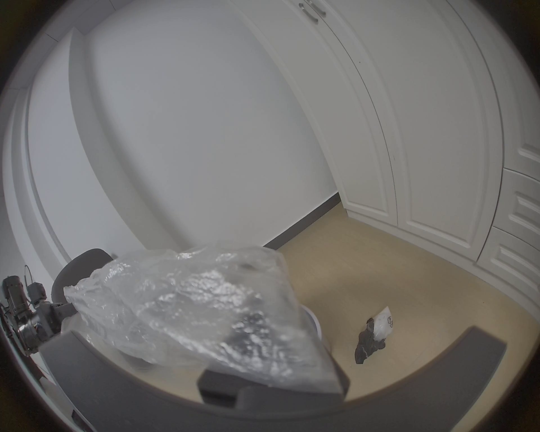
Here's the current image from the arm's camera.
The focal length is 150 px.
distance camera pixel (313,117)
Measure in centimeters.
64.1cm
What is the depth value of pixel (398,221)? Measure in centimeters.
53.9cm
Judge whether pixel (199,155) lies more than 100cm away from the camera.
no
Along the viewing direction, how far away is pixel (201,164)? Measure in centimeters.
77.5cm
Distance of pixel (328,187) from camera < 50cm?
no
